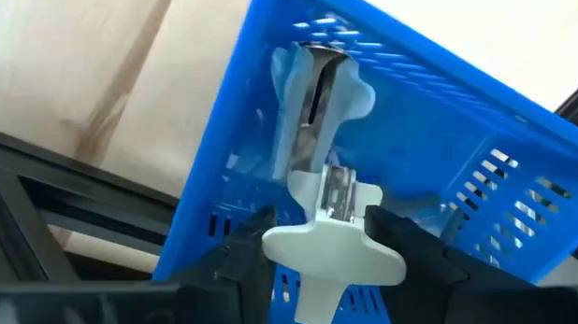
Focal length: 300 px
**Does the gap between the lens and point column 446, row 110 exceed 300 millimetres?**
No.

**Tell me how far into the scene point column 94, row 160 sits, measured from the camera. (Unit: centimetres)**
13.3 centimetres.

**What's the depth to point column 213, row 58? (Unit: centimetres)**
12.1 centimetres.

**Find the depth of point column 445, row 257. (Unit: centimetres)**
6.5 centimetres.

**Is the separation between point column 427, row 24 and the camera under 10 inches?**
Yes.

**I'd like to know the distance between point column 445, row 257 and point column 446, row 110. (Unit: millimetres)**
98 millimetres.

